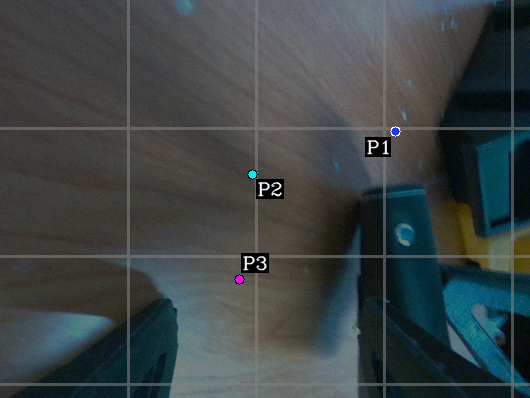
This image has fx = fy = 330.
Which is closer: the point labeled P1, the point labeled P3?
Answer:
The point labeled P3 is the nearer one.
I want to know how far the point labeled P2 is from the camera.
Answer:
It's roughly 112 mm from the lens.
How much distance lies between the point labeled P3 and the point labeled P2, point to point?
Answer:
Approximately 38 mm.
